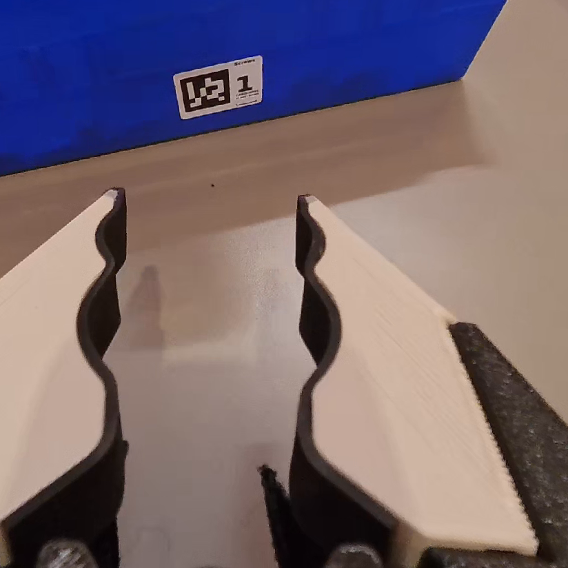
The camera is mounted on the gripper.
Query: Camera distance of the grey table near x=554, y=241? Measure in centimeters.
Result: 25.7cm.
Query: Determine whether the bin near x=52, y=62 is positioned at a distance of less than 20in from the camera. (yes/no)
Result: Yes.
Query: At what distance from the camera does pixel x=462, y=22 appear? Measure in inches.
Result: 10.2in.
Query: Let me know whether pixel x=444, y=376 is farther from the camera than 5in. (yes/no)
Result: No.
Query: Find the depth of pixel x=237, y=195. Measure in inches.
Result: 10.3in.
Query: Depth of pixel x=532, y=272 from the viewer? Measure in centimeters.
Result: 25.0cm.
